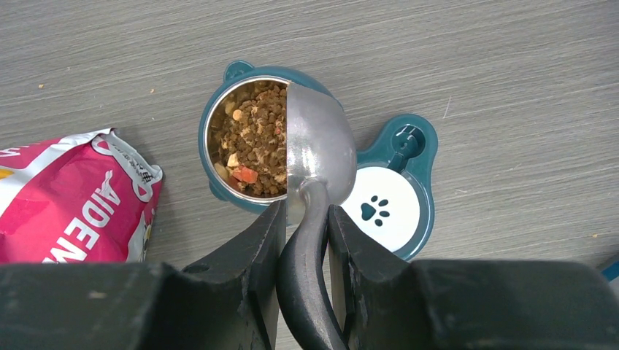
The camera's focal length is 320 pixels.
(1) Is the bag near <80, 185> located on the left relative to the gripper in this image? Reply YES or NO.
Solution: YES.
(2) How far in front of the tool tip does the empty-looking metal scoop sit along the approach axis, ignoring sideways offset?
Solution: 41 mm.
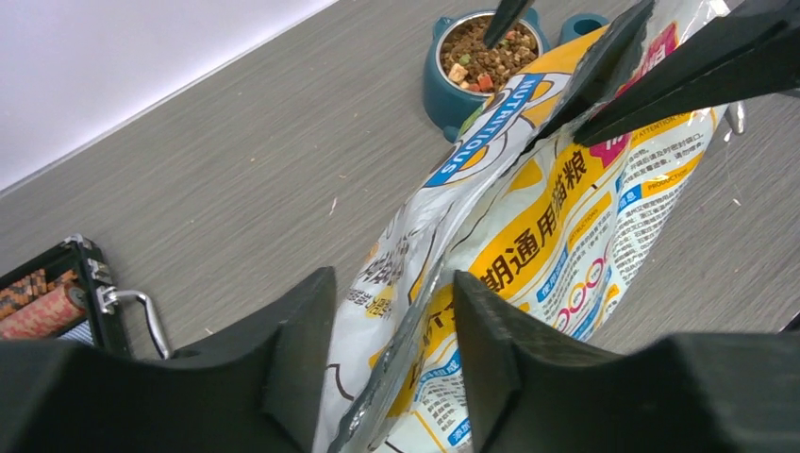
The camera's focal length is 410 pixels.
(3) Is the blue bowl near <451, 103> located on the left relative to the gripper in this image? Reply YES or NO.
Solution: NO.
(4) How far in front of the tool tip does the blue bowl near <451, 103> sit along the approach axis, ignoring sideways offset?
Solution: 324 mm.
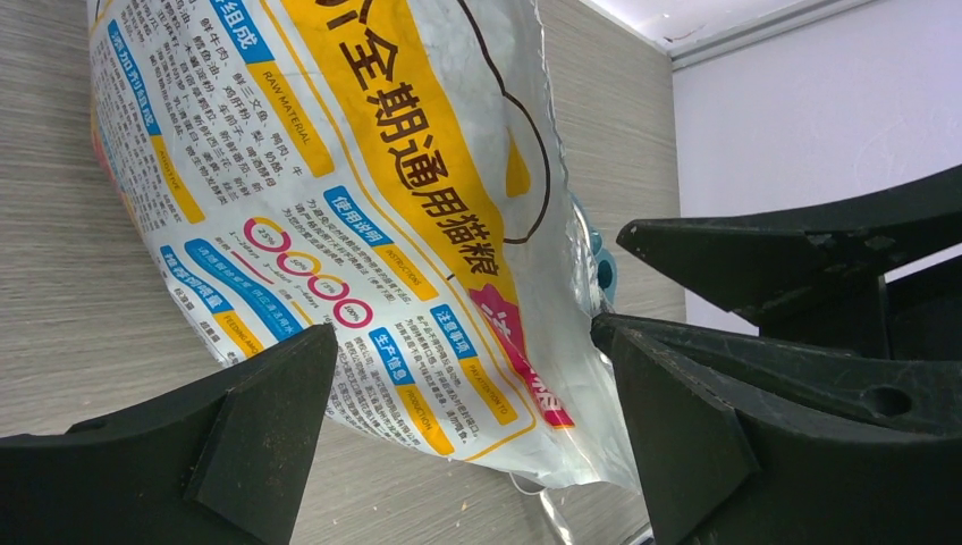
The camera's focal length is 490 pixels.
(5) Is the bag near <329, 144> located on the left relative to the gripper in this image? Reply YES or NO.
Solution: YES.
(6) How far in front of the tool tip does the bag sit along the approach axis, ignoring sideways offset?
Solution: 56 mm.
